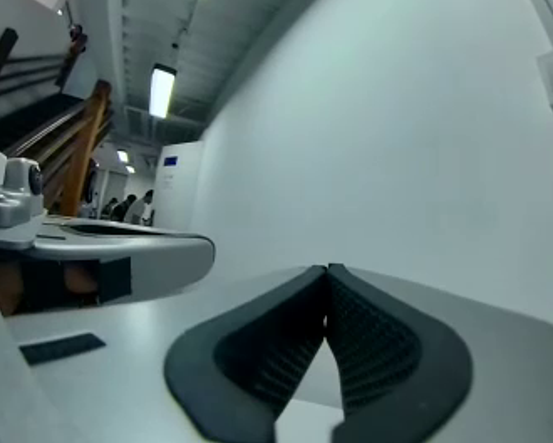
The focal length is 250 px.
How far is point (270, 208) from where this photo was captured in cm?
106.6

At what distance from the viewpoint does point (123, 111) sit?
3306 millimetres

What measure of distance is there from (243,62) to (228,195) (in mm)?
1240

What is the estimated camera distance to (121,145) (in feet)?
14.94

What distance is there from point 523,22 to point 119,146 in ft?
18.65

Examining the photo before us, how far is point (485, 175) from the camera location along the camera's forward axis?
313mm

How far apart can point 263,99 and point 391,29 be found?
3.039ft

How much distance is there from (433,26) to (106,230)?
25.30 inches

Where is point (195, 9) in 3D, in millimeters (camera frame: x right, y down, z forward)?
(-694, -1491, 1454)

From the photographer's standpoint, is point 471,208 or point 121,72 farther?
point 121,72

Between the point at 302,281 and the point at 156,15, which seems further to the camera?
the point at 156,15

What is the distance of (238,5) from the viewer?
138.4cm

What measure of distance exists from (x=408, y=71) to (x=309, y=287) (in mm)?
558

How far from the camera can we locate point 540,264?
9.59 inches

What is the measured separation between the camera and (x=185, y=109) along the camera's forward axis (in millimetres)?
3296

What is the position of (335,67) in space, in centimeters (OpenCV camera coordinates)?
(18.1, -49.2, 70.0)

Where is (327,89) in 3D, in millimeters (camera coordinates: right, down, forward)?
(158, -426, 738)

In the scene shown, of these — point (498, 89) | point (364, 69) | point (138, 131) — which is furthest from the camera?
point (138, 131)

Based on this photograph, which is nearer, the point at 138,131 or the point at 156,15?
the point at 156,15

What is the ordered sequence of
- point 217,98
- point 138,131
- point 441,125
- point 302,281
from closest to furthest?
point 302,281 < point 441,125 < point 217,98 < point 138,131

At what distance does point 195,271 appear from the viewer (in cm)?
15.1

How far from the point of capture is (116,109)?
10.762 feet

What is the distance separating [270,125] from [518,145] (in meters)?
1.05
